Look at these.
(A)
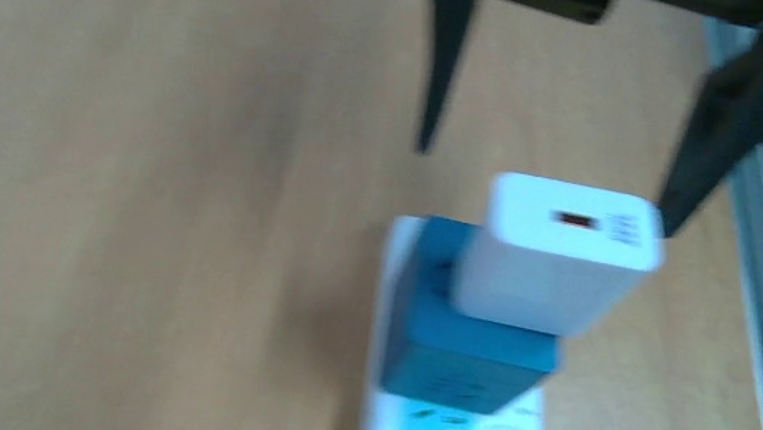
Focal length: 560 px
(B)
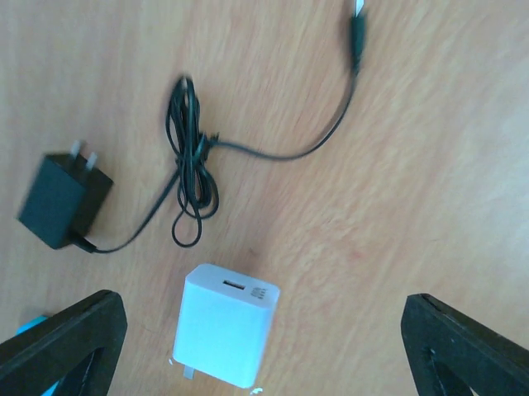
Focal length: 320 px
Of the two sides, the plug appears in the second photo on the left.
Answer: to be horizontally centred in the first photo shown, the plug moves left.
